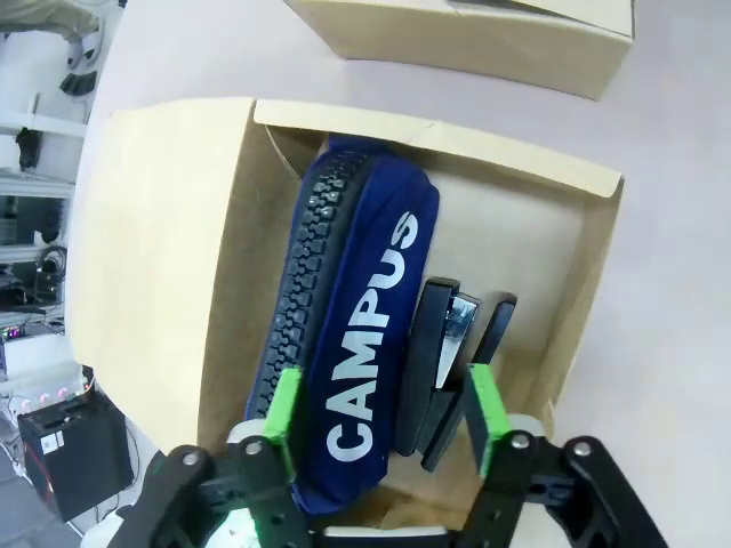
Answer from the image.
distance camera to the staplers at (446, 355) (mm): 229
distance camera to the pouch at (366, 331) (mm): 216
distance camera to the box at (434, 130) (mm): 162
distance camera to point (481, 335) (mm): 249
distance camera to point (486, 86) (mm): 237
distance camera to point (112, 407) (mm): 1592
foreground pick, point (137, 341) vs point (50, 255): point (137, 341)
